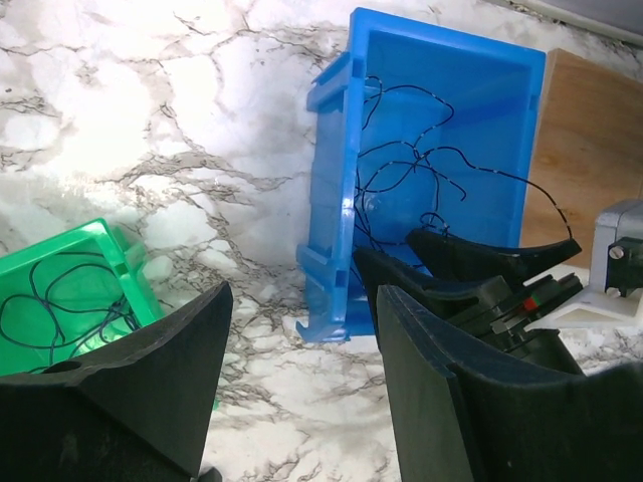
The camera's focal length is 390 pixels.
Is the gap between the gripper fingertips and the wooden board located at 588,151 at most 7 in, measured in a straight line? Answer yes or no. No
Toward the wooden board located at 588,151: must the blue bin located at 489,79 shift left or right in the frame? right
